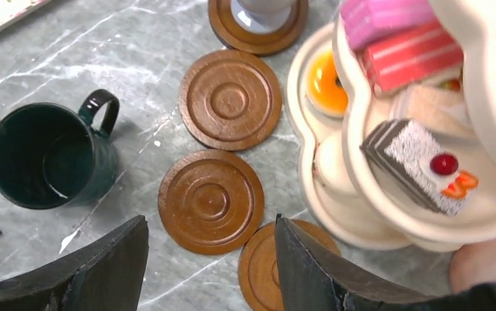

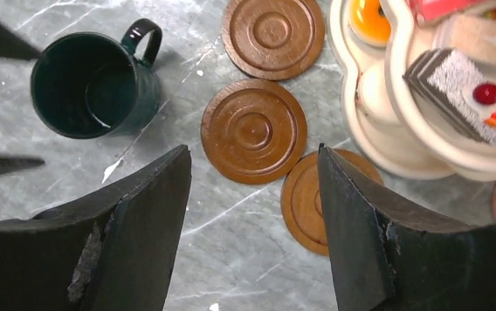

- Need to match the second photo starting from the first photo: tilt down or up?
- down
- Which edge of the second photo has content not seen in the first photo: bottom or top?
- bottom
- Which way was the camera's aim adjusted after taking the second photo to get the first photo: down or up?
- up
